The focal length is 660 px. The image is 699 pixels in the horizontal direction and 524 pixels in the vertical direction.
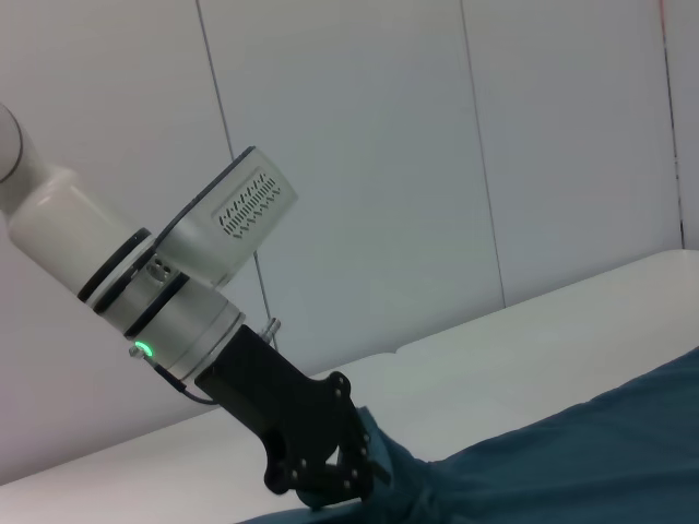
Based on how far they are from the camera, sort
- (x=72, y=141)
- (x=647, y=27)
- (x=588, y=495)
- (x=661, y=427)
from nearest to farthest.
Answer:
(x=588, y=495)
(x=661, y=427)
(x=72, y=141)
(x=647, y=27)

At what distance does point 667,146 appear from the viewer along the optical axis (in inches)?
46.05

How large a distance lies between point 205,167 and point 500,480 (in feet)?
1.716

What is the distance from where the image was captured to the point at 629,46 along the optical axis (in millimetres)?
1099

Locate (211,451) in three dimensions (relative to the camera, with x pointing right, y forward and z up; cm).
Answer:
(-16.2, 74.5, -20.9)

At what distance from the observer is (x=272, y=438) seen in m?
0.457

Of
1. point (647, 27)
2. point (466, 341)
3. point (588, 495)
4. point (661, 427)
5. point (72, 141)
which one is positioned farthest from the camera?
point (647, 27)

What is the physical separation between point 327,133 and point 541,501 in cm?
56.1

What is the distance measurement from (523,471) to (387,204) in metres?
0.482

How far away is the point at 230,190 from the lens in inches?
16.54

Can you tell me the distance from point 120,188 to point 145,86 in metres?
0.126

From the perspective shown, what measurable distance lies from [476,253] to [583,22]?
404 millimetres

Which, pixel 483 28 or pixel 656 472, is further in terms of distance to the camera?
pixel 483 28

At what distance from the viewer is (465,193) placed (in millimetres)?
1018

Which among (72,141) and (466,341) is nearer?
(72,141)

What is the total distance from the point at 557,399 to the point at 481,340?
23.7 cm

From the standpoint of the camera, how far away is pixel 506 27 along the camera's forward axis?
999mm

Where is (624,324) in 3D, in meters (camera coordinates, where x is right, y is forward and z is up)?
(0.358, 0.890, -0.080)

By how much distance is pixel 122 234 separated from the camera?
0.430 metres

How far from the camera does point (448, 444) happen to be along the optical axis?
0.655 m

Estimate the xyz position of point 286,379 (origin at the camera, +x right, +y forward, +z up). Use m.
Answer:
(-0.048, 0.462, -0.080)

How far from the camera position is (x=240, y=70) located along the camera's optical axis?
846 mm

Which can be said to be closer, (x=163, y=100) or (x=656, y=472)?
(x=656, y=472)
